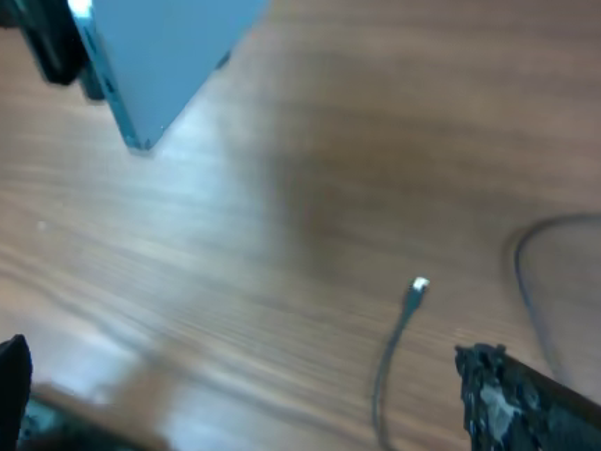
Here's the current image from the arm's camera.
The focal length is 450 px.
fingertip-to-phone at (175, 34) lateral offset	Left: 31 millimetres.
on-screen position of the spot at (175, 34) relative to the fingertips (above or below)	Above.
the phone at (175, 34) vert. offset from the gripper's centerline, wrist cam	Up: 55 millimetres.
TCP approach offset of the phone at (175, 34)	132 millimetres.
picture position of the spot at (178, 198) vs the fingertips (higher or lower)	Higher.
